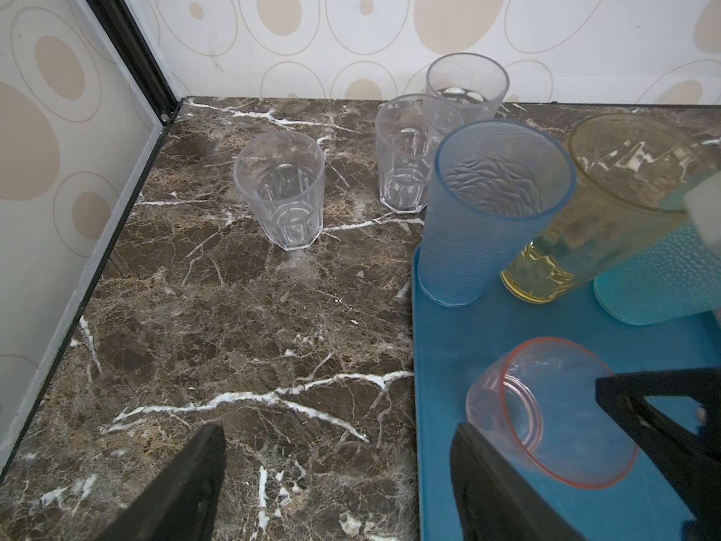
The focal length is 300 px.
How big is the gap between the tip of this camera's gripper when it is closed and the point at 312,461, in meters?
0.186

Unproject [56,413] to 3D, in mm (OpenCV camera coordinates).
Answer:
(-281, 123, 256)

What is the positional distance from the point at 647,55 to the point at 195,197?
61.3 cm

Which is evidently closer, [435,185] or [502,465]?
[502,465]

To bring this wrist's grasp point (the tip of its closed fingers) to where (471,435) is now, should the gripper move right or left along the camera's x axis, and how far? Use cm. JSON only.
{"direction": "right", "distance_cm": 3.9}

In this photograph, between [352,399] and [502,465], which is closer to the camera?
[502,465]

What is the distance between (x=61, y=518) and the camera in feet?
0.735

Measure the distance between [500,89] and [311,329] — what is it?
304 mm

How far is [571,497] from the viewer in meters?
0.241

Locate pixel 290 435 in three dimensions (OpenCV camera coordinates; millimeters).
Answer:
(-61, 133, 257)

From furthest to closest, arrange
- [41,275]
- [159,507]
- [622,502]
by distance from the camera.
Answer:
[41,275] > [622,502] > [159,507]

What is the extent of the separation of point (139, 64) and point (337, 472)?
544 millimetres

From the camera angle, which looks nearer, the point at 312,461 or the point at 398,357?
the point at 312,461

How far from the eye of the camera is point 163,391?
0.878ft

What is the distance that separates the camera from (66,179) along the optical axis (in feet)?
1.100

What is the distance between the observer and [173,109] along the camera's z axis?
0.473 metres

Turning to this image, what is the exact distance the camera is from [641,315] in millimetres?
288

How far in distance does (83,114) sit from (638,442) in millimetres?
589

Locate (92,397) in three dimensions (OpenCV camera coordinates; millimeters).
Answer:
(-251, 111, 263)

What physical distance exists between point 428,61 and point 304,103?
18.3 cm

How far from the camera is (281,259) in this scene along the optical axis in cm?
33.1

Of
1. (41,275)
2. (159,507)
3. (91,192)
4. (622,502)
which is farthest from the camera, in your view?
(91,192)

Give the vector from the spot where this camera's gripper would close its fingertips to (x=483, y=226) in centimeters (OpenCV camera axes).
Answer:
(8.2, -7.6, 9.6)

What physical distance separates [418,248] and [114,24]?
46.8cm

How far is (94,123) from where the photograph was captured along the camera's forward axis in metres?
0.370

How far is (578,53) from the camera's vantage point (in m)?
0.431

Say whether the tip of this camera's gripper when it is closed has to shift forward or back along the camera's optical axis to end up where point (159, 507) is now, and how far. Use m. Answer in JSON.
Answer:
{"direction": "back", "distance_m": 0.033}
